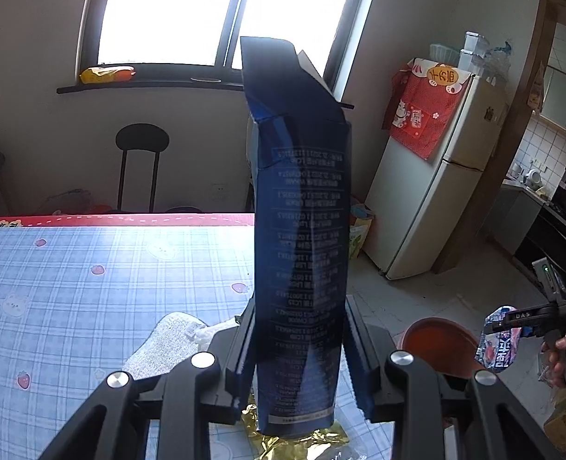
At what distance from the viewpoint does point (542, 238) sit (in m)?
2.043

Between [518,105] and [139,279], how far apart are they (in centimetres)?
205.6

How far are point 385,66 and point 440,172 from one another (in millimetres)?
728

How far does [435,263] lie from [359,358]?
2.141m

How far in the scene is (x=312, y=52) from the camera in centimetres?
142.6

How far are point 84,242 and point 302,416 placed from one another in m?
0.567

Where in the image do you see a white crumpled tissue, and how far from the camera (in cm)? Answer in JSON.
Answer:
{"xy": [166, 342], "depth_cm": 34.3}

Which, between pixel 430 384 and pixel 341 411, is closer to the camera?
pixel 430 384

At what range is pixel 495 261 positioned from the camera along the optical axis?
2.331m

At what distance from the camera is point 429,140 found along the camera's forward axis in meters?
1.337

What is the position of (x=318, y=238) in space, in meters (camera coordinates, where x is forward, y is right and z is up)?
(0.093, 0.011, -0.003)

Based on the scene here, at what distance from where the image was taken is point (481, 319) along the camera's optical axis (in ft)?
5.183

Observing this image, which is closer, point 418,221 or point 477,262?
point 418,221

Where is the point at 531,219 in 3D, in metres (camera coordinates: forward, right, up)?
(2.151, 2.580, 0.135)

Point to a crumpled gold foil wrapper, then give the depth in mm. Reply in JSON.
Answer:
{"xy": [301, 442], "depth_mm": 258}

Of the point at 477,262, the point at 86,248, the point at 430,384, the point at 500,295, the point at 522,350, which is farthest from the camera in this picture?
the point at 477,262

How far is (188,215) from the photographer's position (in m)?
0.631

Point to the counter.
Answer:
(46, 287)

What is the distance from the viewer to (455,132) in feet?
3.930

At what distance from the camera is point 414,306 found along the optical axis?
158.9 centimetres

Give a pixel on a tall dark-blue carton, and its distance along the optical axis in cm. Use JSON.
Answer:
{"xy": [301, 226], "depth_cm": 9.1}
